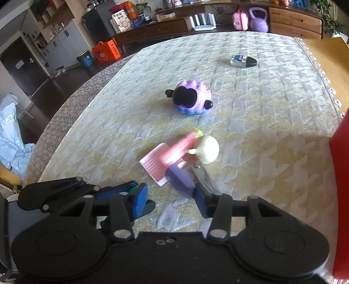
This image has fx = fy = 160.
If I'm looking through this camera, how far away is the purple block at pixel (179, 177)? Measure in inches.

6in

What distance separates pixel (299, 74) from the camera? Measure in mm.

216mm

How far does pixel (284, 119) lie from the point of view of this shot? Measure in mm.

180mm

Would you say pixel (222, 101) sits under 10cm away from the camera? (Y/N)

N

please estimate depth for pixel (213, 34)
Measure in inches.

16in

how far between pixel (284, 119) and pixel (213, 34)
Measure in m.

0.39m

